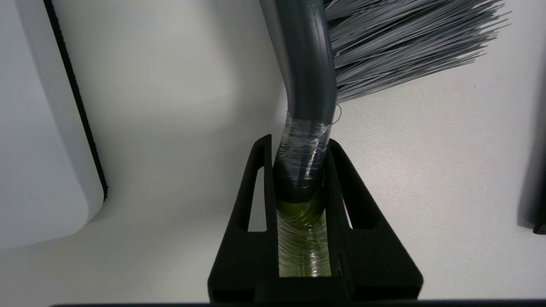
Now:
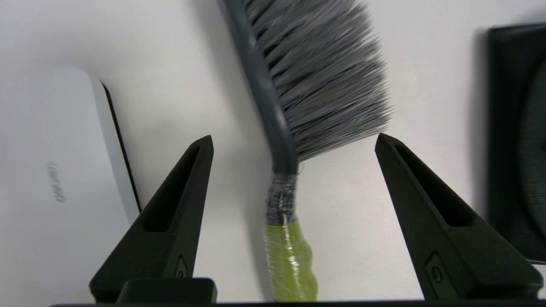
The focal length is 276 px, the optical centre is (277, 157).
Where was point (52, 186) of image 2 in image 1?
out of view
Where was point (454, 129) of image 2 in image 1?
[531, 64]
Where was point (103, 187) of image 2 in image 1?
[6, 101]
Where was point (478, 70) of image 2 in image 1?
out of view
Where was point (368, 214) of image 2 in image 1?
[402, 171]
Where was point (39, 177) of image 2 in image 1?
out of view
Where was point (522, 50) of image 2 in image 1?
out of view
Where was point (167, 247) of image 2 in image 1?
on the gripper
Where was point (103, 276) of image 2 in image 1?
on the gripper
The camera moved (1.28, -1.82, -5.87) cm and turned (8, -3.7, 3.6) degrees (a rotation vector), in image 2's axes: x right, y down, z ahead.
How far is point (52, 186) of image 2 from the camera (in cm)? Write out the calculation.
Match in image 1: out of view, so can't triangulate
Depth ≈ 16.4 cm
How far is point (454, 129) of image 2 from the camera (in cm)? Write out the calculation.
Match in image 1: (531, 64)
Lens distortion: small
With the camera's turn undone = (531, 64) rotated by (-8, 3.7, -3.6) degrees = (549, 84)
Shift in x = 549 − 454 = 95 px
Pixels from centre = 549 − 277 = 272 px
Depth = (focal length × move right − pixels from centre × move ahead) ÷ shift = (276 × 1.28 − 272 × (-5.87)) ÷ 95 = (353.28 − (-1596.64)) ÷ 95 = 1949.92 ÷ 95 = 20.5 cm
